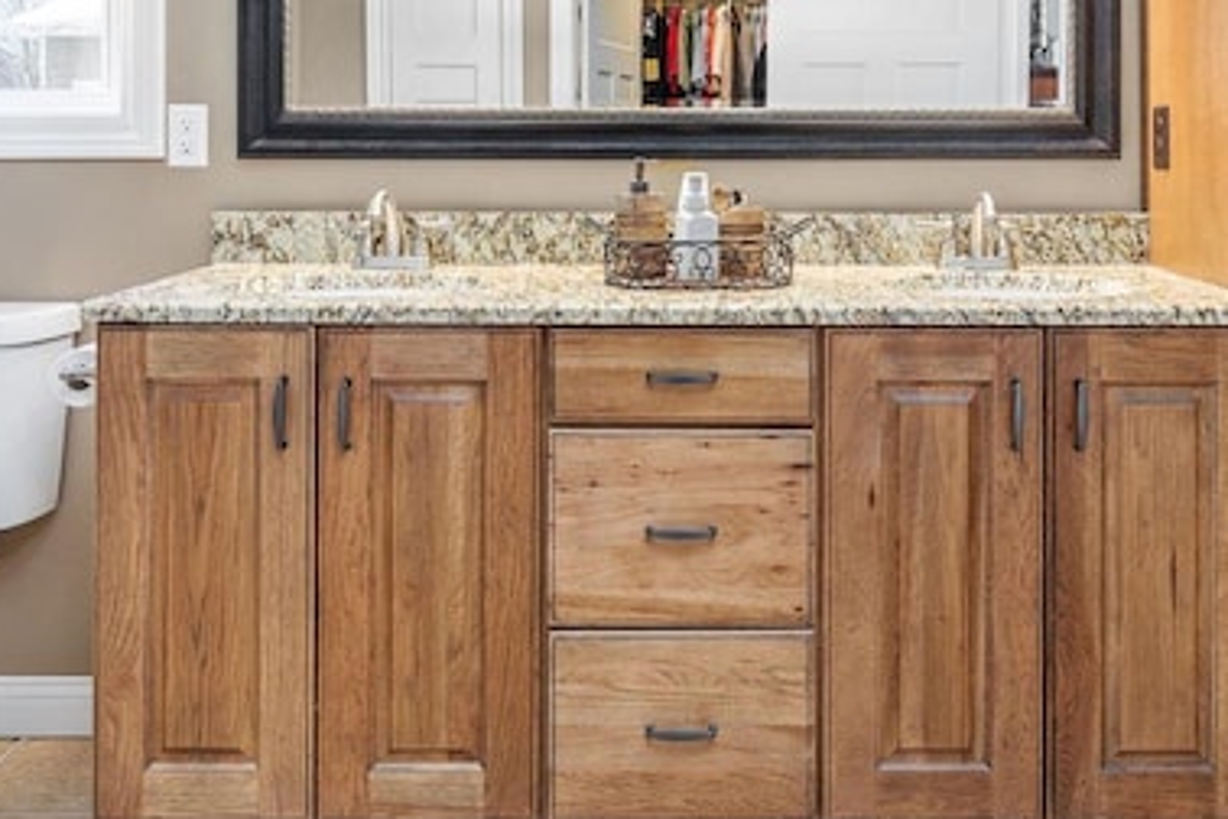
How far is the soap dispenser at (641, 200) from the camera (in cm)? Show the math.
Endpoints: (639, 157), (639, 240)
Actual size ≈ 13.4 cm
Size in pixels = 240 − 157 = 83 px
Focal length ≈ 1480 px
Depth = focal length × actual size / size in pixels = 1480 × 13.4 / 83 = 238.9 cm
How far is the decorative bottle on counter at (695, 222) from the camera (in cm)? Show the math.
Endpoints: (695, 170), (695, 286)
Actual size ≈ 18.5 cm
Size in pixels = 286 − 170 = 116 px
Depth = focal length × actual size / size in pixels = 1480 × 18.5 / 116 = 236.0 cm
